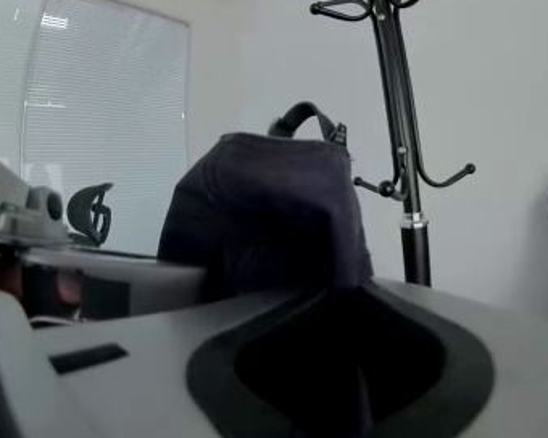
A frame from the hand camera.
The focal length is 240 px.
Operator: Estimate the extra distance from the camera to the spot at (x=518, y=36) compared with the stand at (x=390, y=71).
[A] 0.8 inches [B] 1.3 inches [C] 4.1 inches [D] 2.3 inches
Robot: C
Operator: Report the depth value at the spot at (x=173, y=47).
[A] 62.2 inches [B] 23.9 inches [C] 38.5 inches
Robot: A
Operator: Range to the spot at (x=418, y=28)?
[A] 53.4 inches [B] 7.1 inches [C] 27.3 inches [D] 13.9 inches
Robot: C
Operator: Estimate the camera's range to the spot at (x=168, y=132).
[A] 112.5 inches [B] 39.0 inches [C] 66.2 inches
Robot: C
